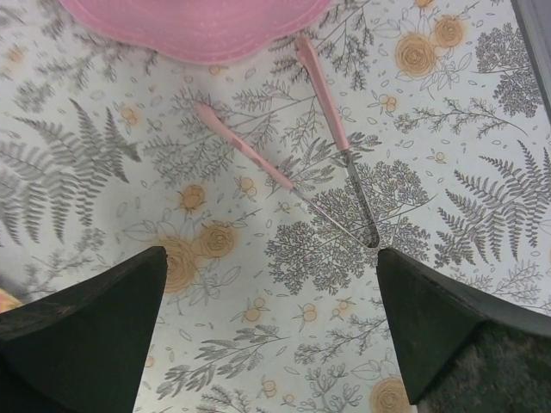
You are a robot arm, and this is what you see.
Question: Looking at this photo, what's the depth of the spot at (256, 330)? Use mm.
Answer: 302 millimetres

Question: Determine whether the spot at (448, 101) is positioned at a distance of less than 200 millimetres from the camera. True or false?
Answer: false

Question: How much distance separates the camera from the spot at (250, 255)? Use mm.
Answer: 304 millimetres

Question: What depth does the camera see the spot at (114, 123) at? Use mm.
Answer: 293 millimetres

